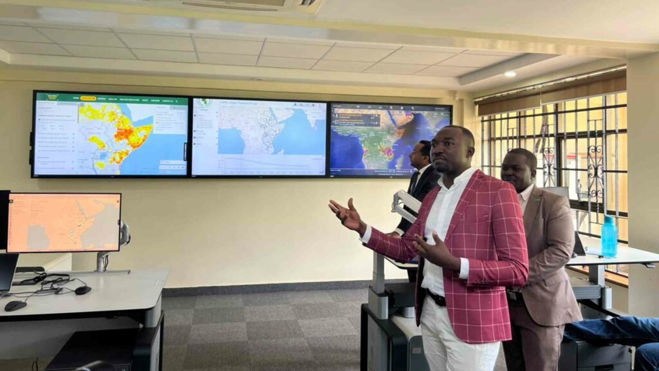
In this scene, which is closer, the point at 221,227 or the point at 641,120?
the point at 641,120

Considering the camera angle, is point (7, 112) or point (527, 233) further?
point (7, 112)

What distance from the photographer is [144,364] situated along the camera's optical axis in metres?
1.92

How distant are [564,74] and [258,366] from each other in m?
3.69

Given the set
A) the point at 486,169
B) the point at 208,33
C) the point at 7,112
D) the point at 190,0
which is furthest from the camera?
the point at 486,169

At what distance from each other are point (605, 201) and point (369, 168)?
2.32 metres

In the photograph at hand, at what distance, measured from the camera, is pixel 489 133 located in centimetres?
543

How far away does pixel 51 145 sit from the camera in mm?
4289

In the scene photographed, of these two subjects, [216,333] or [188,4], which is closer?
[188,4]

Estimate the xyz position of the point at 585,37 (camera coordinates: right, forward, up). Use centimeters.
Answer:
(180, 313, 105)

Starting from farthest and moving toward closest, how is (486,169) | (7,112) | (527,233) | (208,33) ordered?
(486,169) > (7,112) > (208,33) > (527,233)

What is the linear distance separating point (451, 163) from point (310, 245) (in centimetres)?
356

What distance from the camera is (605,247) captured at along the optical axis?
3020 millimetres

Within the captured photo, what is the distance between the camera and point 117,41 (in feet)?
11.9

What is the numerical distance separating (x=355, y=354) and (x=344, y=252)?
6.17 ft

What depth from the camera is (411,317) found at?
264 cm

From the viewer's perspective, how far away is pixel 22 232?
2385mm

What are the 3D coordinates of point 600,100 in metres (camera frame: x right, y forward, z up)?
(2.44, 4.00, 0.76)

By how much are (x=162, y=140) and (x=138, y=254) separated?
4.07 ft

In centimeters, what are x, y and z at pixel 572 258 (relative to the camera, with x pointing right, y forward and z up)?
(158, 288, -47)

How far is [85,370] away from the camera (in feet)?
3.51

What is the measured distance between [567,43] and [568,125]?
1.36 meters

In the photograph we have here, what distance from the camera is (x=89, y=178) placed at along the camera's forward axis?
14.4 ft
